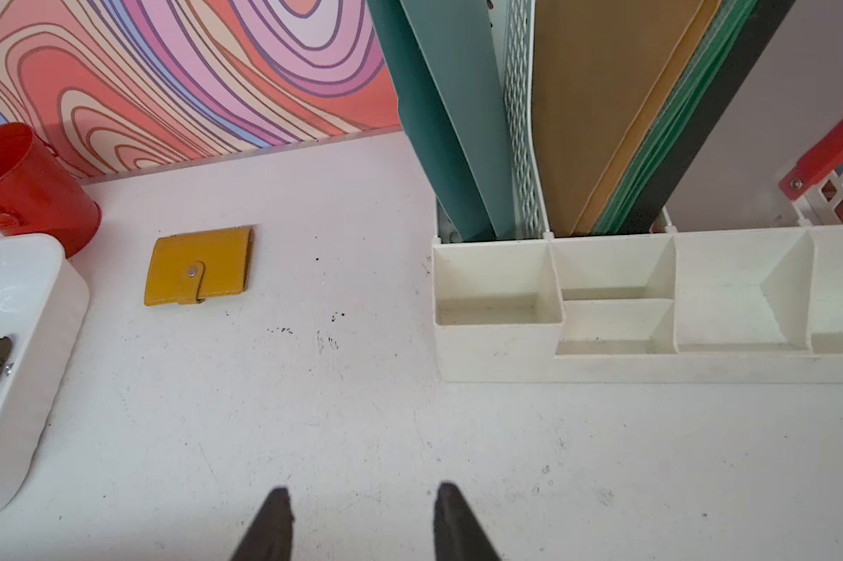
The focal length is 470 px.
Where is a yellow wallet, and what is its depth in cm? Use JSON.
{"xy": [199, 263], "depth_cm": 48.2}
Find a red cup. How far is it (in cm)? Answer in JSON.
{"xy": [11, 181], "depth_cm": 46.8}
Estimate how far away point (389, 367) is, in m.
0.404
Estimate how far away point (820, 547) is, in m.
0.291
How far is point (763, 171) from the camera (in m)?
0.334
